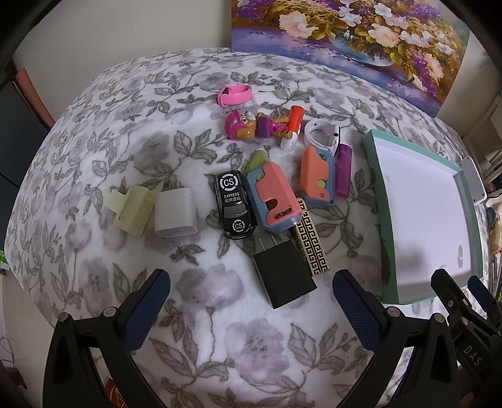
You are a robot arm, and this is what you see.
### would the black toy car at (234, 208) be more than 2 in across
No.

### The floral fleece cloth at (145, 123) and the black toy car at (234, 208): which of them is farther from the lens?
Probably the floral fleece cloth.

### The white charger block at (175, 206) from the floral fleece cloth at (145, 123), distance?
About 7.3 in, straight-line.

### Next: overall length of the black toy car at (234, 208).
2.7 in end to end.

